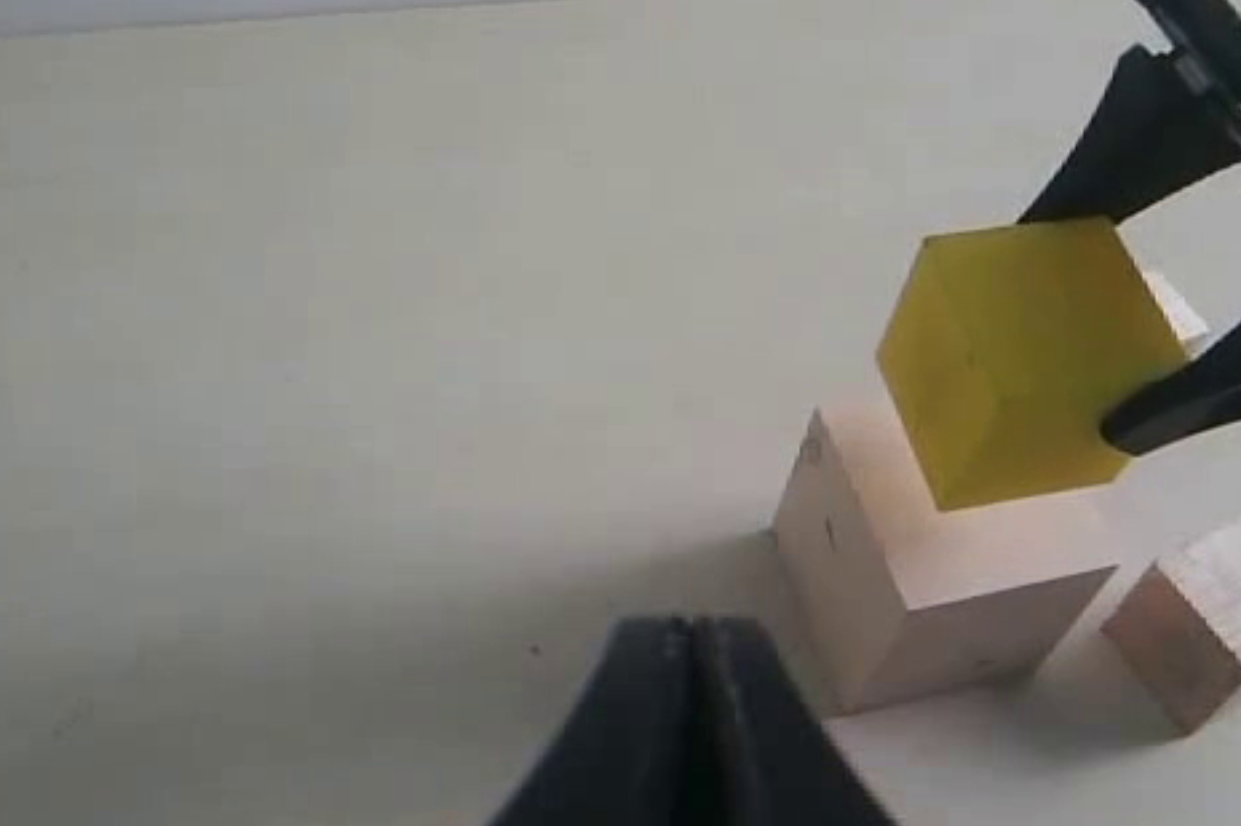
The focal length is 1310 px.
Width of the yellow cube @ (x=1028, y=324) please. No need to be exact.

82 millimetres.

Can you tell me which is farther away, the smallest pale cube @ (x=1223, y=613) or the yellow cube @ (x=1028, y=324)?

The smallest pale cube.

Length of the straight line joining the grainy wooden cube @ (x=926, y=600) and the yellow cube @ (x=1028, y=324)? No need to be exact.

98 millimetres.

